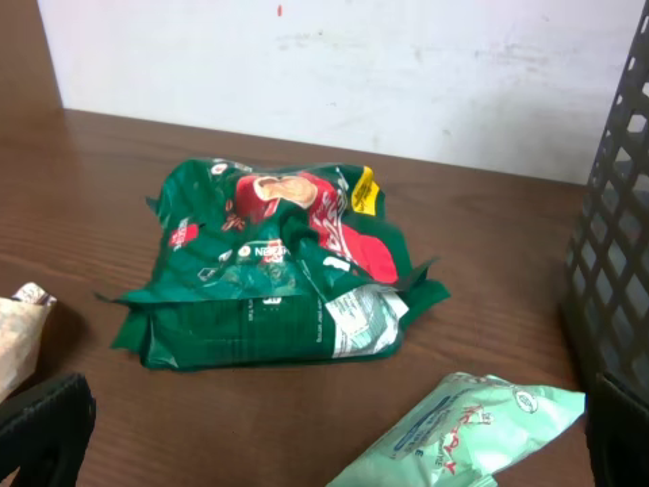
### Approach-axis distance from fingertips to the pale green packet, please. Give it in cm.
Approximately 8.4 cm

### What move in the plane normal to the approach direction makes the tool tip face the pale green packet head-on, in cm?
8.8 cm right and 10.0 cm down

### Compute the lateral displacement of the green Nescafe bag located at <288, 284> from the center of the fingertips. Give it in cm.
1.0 cm left

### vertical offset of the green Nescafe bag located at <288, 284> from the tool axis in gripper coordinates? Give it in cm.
7.2 cm down

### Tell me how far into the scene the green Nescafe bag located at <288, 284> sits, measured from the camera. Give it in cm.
Approximately 27.5 cm

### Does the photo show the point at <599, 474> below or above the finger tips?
Below

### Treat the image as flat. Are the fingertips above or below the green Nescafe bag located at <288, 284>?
Below

